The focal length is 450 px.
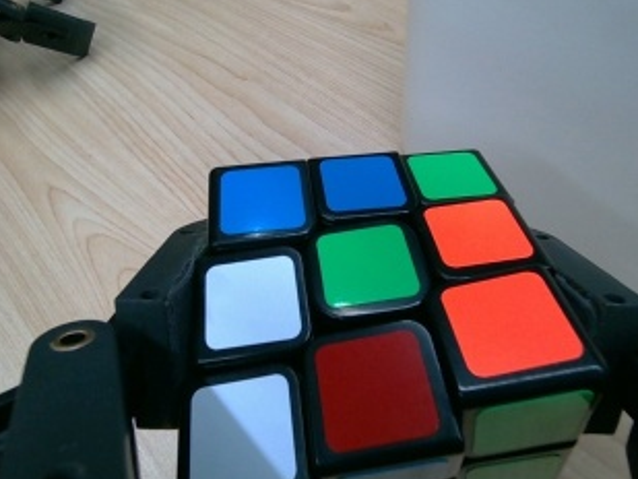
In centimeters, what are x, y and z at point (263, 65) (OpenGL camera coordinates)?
(-3.5, 11.1, -28.5)

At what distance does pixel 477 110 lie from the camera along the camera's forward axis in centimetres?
15.1

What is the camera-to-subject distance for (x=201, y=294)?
7.8 centimetres

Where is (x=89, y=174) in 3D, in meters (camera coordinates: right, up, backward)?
(-0.127, 0.036, -0.249)

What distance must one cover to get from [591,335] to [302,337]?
0.153 feet

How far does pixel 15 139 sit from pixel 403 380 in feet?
0.962

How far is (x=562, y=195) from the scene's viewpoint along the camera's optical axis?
146mm

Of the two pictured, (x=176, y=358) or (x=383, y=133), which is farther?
(x=383, y=133)

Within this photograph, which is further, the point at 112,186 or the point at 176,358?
the point at 112,186

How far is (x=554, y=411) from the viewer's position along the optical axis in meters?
0.065

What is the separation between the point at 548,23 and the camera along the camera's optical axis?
11.2cm

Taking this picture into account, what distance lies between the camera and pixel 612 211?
0.135 m

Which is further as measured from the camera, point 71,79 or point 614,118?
point 71,79

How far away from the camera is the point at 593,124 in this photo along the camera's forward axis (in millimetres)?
120

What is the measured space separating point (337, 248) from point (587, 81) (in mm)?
83

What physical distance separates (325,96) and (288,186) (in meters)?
0.187

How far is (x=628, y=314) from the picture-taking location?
2.75 inches

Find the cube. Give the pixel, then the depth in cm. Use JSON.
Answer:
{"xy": [370, 300], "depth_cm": 7.5}
